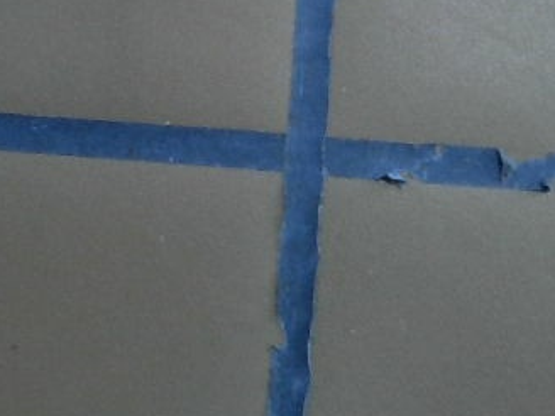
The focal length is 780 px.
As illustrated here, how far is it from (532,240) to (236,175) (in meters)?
0.073

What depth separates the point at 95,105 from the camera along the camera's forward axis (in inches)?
7.71

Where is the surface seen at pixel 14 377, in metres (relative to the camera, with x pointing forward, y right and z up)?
(0.186, -0.064, -0.041)

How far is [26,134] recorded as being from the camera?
0.638 ft

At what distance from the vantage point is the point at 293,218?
193mm

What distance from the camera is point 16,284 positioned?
189 mm

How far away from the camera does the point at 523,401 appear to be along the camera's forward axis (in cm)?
18.8

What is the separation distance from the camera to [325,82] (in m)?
0.198

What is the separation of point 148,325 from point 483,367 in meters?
0.079

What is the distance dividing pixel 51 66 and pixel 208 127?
0.044m

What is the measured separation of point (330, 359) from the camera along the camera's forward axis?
188mm

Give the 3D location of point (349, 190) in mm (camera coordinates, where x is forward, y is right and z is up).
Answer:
(194, 17, 4)

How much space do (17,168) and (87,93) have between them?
0.085 feet

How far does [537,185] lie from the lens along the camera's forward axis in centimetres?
19.5

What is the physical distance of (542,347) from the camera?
19.0cm

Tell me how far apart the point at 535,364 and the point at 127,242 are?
0.100 meters

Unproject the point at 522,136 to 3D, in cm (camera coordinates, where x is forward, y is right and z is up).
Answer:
(19.7, 5.9, 1.8)

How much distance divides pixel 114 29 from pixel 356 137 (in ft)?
0.224
